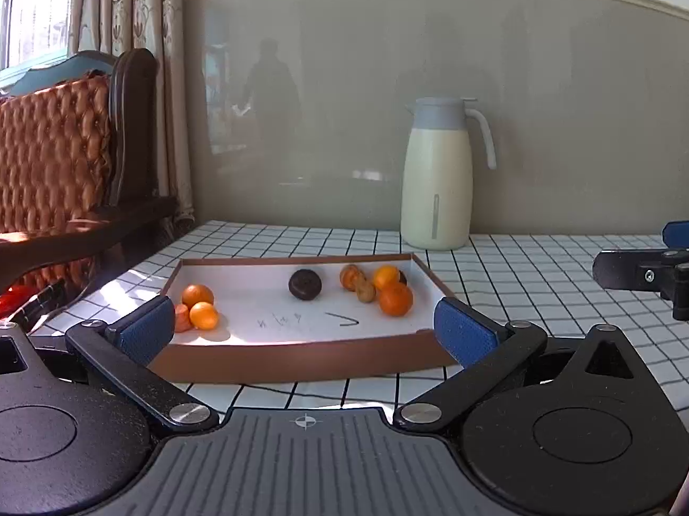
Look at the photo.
How wide is the dark round fruit seen at 304,284 where the fingers would close on it (cm)? No need to be exact. Digits only. -> 4
Please give distance of the brown-rimmed white tray seen at 281,346 from the cream thermos jug seen at 439,170. (Unit: cm) No need to be exact. Digits only. -> 45
Give me the depth of the brown-rimmed white tray. (Unit: cm) No need to be exact. Digits only. -> 33
Estimate the camera's range to the dark round fruit seen at 304,284. (Unit: cm) No need to be exact. Digits only. -> 51
